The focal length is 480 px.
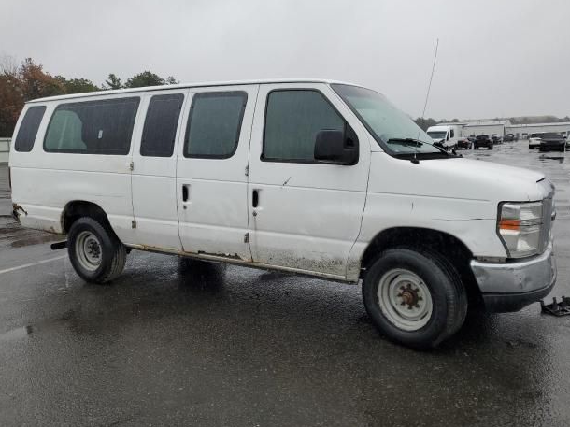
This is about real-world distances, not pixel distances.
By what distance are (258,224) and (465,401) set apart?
7.38ft

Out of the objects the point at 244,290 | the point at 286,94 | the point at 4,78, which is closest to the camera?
the point at 286,94

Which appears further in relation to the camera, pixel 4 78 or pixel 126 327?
pixel 4 78

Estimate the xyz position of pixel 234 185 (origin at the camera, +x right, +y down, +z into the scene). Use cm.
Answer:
(-48, -27, 456)

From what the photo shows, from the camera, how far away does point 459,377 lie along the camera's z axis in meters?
3.50

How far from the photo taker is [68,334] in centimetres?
441

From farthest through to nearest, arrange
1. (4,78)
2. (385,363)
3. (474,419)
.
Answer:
(4,78) > (385,363) > (474,419)

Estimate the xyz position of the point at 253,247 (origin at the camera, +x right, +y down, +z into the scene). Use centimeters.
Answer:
(-30, 32, 457)

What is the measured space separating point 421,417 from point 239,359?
147cm

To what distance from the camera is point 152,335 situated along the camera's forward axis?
433 cm

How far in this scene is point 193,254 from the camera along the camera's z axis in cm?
502

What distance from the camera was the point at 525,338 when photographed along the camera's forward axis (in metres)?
4.10

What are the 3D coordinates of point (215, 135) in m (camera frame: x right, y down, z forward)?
(-0.68, -0.76, 4.71)

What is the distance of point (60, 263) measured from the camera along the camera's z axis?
23.1ft

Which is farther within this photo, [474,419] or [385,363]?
[385,363]

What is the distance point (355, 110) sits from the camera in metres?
4.08

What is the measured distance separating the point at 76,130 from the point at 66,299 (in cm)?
200

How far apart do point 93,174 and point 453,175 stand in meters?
3.97

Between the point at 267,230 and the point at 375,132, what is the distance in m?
1.31

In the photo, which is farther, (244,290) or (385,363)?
(244,290)

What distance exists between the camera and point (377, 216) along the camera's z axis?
3.90 m

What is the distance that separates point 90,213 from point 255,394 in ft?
11.6

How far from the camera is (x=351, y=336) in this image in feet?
13.9
